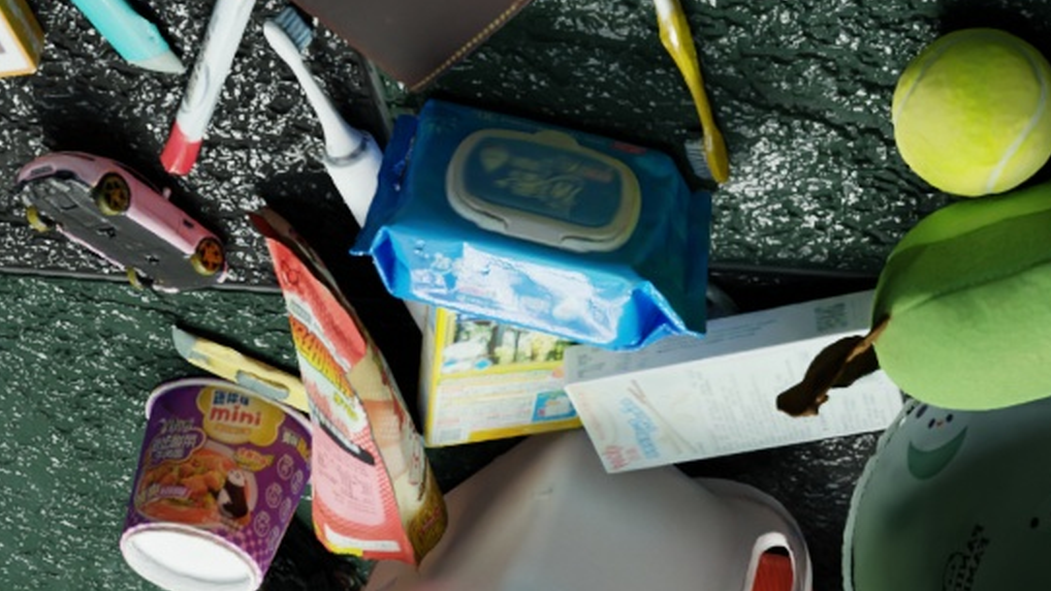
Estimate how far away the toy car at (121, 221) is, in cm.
89.6
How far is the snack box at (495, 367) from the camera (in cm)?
89.1
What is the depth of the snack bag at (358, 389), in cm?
92.4
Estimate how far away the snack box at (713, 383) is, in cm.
87.8
